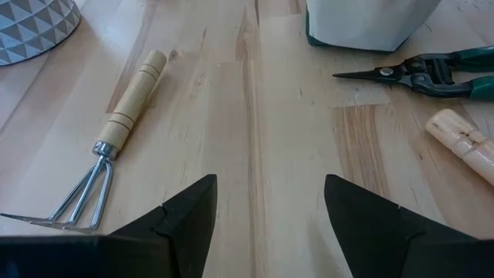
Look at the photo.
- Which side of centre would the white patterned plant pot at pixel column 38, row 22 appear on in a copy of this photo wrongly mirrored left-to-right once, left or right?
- Right.
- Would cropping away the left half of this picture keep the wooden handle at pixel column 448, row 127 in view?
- Yes.
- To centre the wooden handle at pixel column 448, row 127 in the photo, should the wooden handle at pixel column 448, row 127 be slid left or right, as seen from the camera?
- Left.
